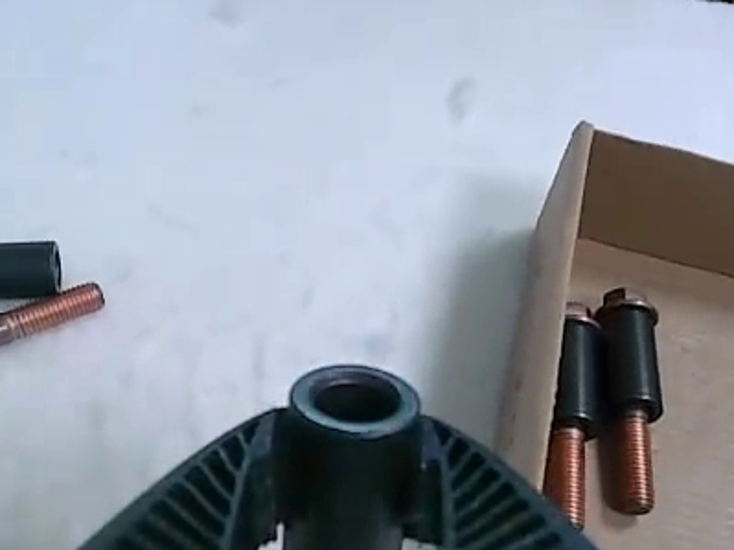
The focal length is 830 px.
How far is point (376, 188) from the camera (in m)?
0.32
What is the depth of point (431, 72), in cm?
36.4
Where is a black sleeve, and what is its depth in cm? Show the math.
Location: (352, 488)
Edges: (278, 494), (416, 494)
Size in pixels = 416 - 278 = 138 px
Actual size: about 2.1 cm
Distance = focal length * actual size / size in pixels = 830 * 2.1 / 138 = 12.6 cm
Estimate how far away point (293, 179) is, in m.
0.32
